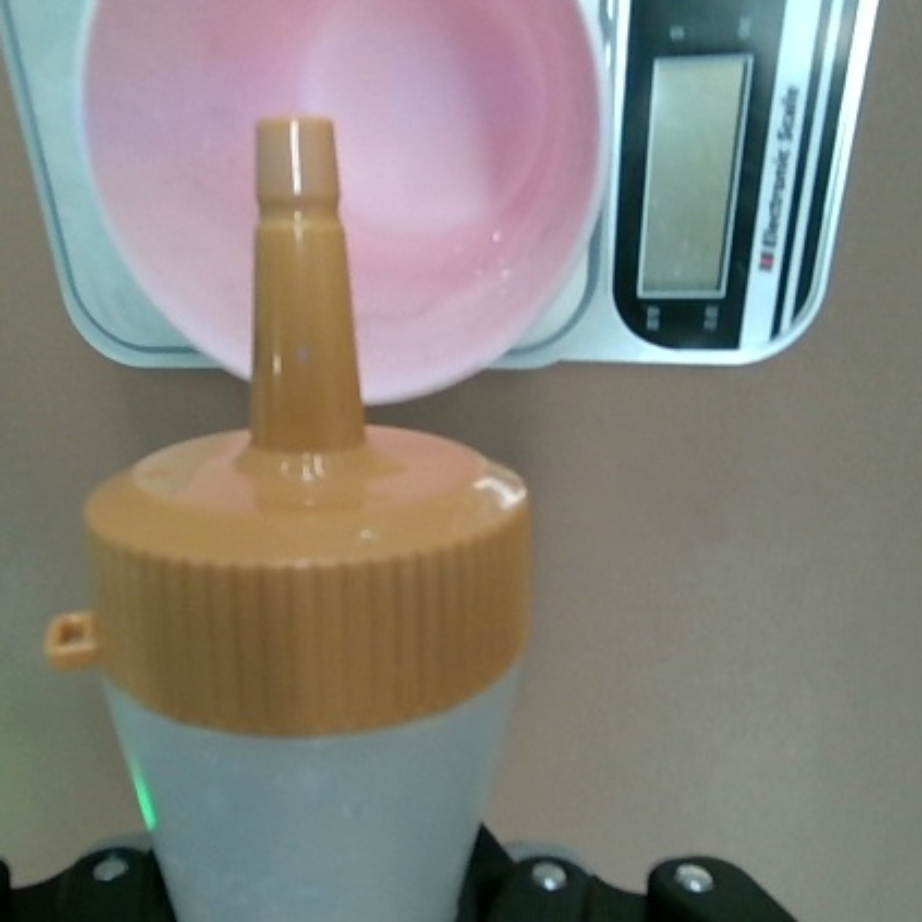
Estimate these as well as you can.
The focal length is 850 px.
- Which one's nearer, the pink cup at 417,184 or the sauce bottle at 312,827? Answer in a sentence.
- The sauce bottle is closer to the camera.
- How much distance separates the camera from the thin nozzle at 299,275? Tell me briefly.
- 92 millimetres.
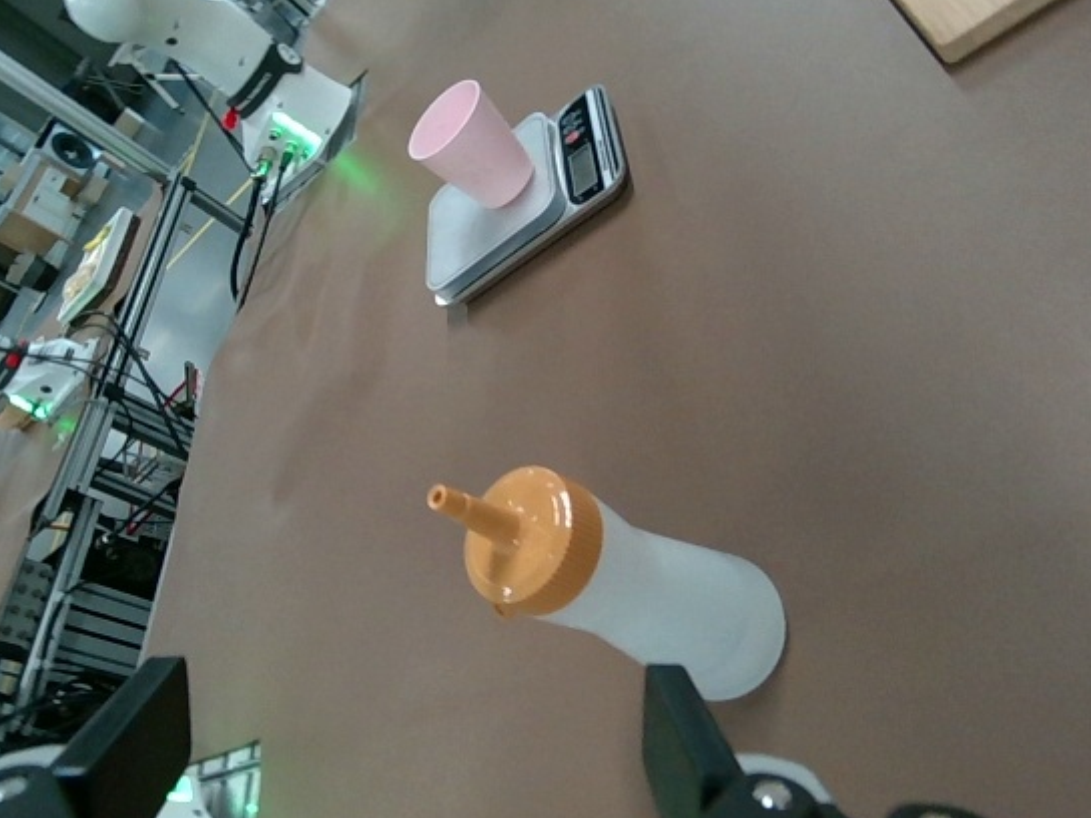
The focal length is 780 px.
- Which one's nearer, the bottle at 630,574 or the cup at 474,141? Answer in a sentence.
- The bottle is closer to the camera.
